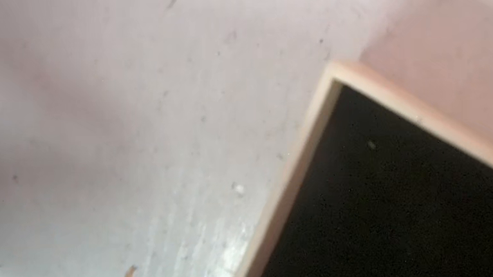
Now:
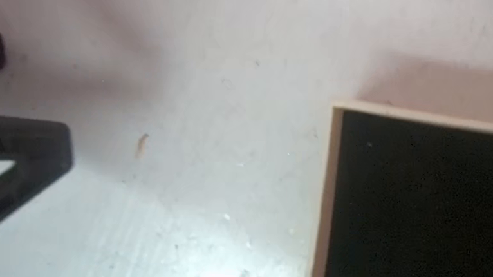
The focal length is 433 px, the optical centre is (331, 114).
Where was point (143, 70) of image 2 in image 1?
[113, 176]
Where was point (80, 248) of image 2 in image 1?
out of view
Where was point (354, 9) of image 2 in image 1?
[423, 64]
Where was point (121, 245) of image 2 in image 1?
out of view
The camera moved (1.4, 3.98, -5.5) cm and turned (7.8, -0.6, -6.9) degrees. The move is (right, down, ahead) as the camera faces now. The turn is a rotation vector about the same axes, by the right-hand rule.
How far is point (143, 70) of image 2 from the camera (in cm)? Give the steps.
In image 1: (113, 176)
Lens distortion: small
Without the rotation = (113, 176) rotated by (-7.8, 0.6, 6.9) degrees = (104, 210)
Disparity in y = 210 − 70 = 140 px
Pixels from centre = 210 − 114 = 96 px
Depth = (focal length × move down − pixels from centre × move ahead) ÷ disparity = (433 × 3.98 − 96 × (-5.5)) ÷ 140 = (1723.34 − (-528)) ÷ 140 = 2251.34 ÷ 140 = 16.1 cm
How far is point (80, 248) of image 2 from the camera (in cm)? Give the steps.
In image 1: out of view, so can't triangulate
Estimated depth ≈ 17.0 cm
